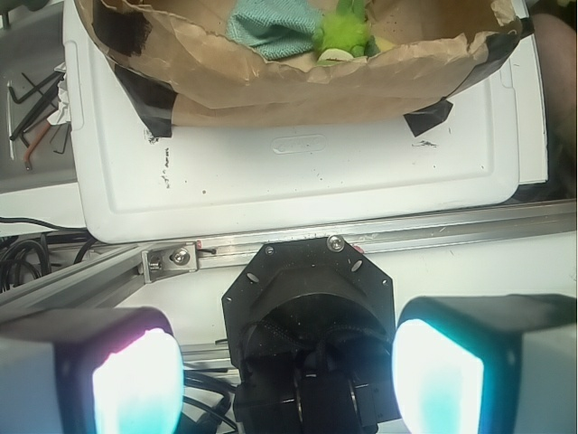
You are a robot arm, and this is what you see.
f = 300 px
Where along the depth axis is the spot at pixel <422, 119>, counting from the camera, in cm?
Around 22.5 cm
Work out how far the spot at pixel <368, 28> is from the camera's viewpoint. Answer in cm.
Around 21.4 cm
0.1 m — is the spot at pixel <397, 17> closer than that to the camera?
No
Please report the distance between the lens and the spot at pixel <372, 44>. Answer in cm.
Around 21.1 cm
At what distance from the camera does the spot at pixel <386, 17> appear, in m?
Around 0.218 m
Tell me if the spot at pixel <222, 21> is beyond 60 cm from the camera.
No
